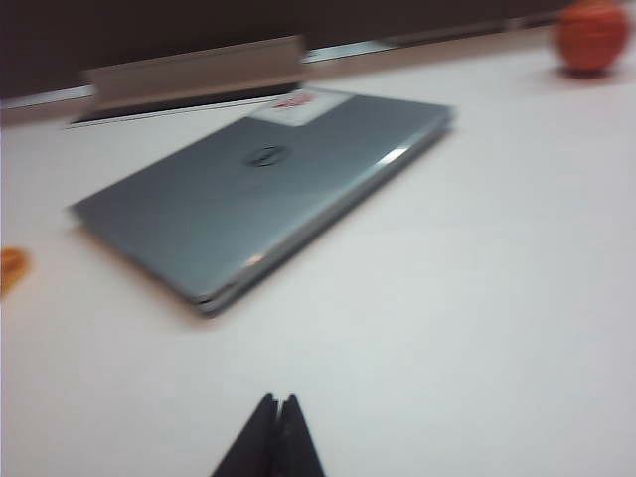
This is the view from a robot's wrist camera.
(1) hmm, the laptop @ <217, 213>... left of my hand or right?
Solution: left
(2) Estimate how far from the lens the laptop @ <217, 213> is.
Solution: about 37.0 centimetres
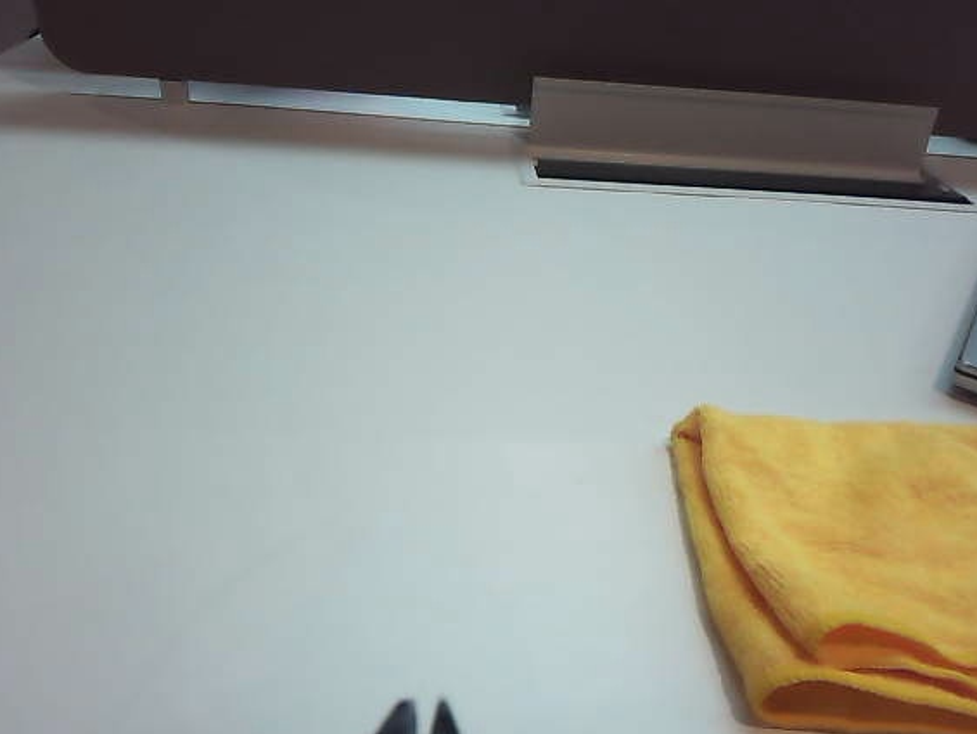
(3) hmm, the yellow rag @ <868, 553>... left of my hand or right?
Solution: right
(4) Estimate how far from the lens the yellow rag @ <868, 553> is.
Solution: about 29.2 centimetres
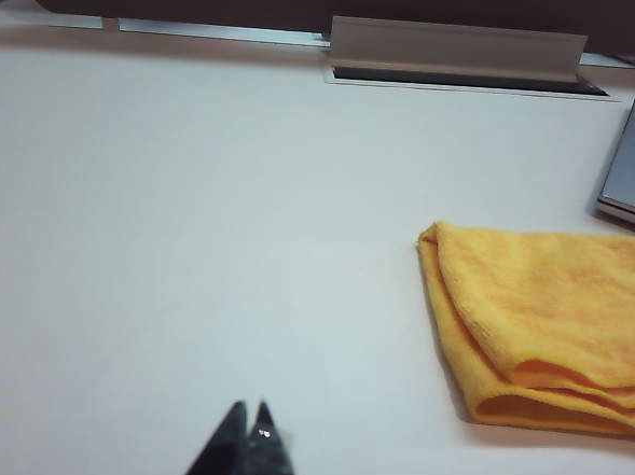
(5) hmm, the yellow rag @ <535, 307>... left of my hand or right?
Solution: right
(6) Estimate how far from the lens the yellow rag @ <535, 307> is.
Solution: about 29.3 centimetres
